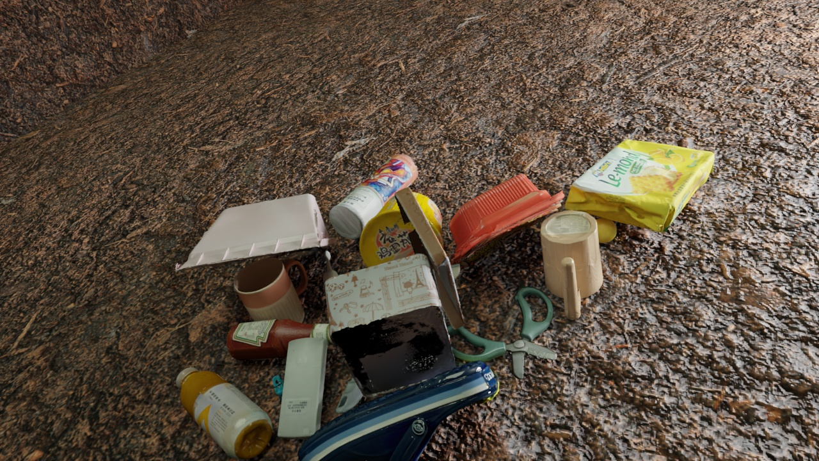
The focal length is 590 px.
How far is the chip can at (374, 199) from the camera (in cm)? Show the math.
Edges: (336, 231), (410, 158)
Physical size across the line of sight: about 19.9 cm
Size in pixels = sqrt((410 - 336)^2 + (231 - 158)^2) = 104 px
Distance from the camera = focal length * physical size / size in pixels = 590 * 19.9 / 104 = 112.9 cm
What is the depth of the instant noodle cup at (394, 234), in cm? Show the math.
Edges: (359, 240), (442, 216)
Physical size across the line of sight: about 14.4 cm
Size in pixels = sqrt((442 - 359)^2 + (240 - 216)^2) = 86 px
Distance from the camera = focal length * physical size / size in pixels = 590 * 14.4 / 86 = 98.8 cm
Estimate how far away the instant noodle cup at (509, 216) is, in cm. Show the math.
Edges: (451, 260), (563, 192)
Physical size across the line of sight: about 20.3 cm
Size in pixels = sqrt((563 - 451)^2 + (260 - 192)^2) = 131 px
Distance from the camera = focal length * physical size / size in pixels = 590 * 20.3 / 131 = 91.4 cm
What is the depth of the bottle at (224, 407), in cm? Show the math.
Edges: (183, 369), (263, 450)
Physical size across the line of sight: about 15.8 cm
Size in pixels = sqrt((263 - 183)^2 + (450 - 369)^2) = 114 px
Distance from the camera = focal length * physical size / size in pixels = 590 * 15.8 / 114 = 81.8 cm
